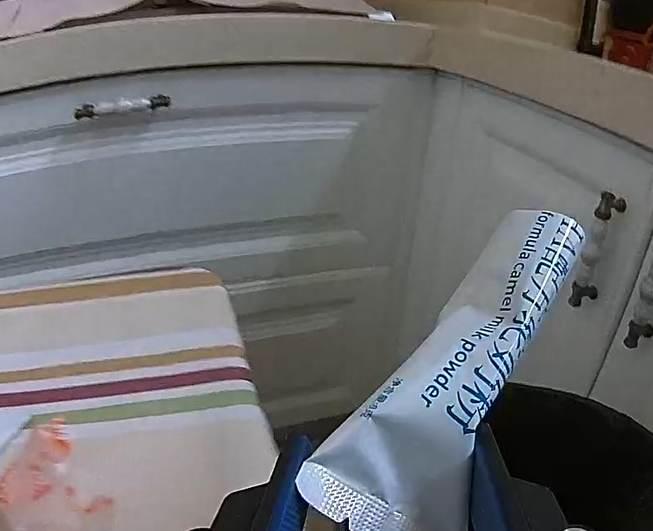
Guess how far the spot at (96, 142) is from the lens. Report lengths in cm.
57.9 cm.
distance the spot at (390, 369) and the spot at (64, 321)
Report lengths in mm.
707 mm.
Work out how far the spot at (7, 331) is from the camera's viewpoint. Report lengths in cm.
29.8 cm.
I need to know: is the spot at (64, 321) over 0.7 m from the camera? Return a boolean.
False
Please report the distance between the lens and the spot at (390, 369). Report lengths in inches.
36.7 in.
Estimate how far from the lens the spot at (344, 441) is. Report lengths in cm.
10.3 cm.
